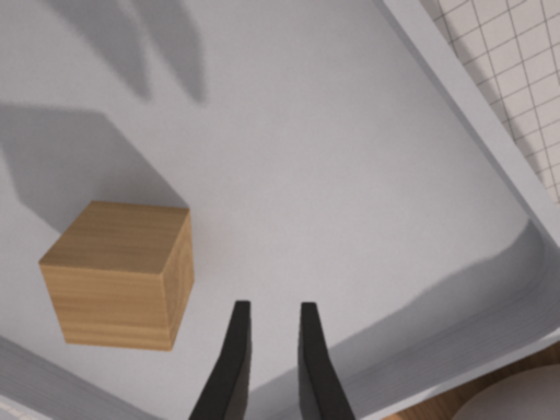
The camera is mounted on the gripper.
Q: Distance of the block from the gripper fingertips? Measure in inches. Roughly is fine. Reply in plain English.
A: I'd put it at 2 in.
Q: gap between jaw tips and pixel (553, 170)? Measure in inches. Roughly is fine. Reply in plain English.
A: About 5 in from pixel (553, 170).
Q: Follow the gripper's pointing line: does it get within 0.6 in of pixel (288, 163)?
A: No
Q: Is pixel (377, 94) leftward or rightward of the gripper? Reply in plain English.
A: Pretty sure it's right.
